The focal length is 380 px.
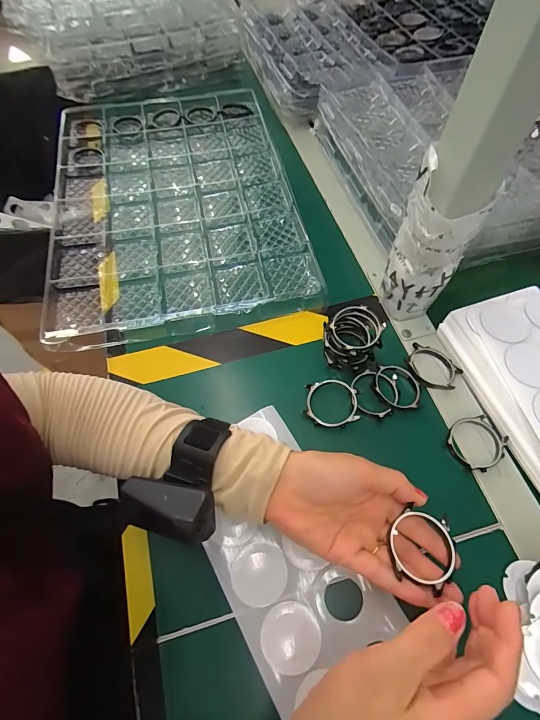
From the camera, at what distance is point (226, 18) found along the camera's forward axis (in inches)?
23.54

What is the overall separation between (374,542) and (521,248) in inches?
14.93

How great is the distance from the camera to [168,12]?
0.561 meters

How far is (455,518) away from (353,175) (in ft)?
1.359

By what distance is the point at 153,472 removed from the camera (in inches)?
11.25

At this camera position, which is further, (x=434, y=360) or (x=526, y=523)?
(x=434, y=360)

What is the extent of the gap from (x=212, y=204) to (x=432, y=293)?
0.310 m

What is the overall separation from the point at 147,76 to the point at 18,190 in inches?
23.09

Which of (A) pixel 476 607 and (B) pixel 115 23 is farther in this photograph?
(B) pixel 115 23

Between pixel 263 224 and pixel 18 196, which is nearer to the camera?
pixel 263 224

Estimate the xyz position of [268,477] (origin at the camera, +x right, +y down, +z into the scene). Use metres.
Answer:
(-0.001, 0.083, 0.265)

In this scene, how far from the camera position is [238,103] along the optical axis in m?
0.604

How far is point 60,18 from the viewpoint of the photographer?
0.535 metres

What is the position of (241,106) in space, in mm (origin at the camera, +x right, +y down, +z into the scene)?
(-45, -404, 600)

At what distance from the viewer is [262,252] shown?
1.480ft

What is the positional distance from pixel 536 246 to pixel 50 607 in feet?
1.903

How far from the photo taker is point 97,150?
55.1 cm

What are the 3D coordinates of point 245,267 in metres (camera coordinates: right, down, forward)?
(-0.029, -0.108, 0.441)

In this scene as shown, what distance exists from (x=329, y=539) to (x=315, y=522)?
1.6cm

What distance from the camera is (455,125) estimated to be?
257mm

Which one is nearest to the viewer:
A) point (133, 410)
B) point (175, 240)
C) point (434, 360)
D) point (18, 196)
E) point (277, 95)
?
point (133, 410)

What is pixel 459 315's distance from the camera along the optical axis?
0.367 m

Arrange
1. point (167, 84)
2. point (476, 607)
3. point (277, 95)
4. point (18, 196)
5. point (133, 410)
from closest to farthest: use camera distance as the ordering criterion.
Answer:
point (476, 607) < point (133, 410) < point (277, 95) < point (167, 84) < point (18, 196)
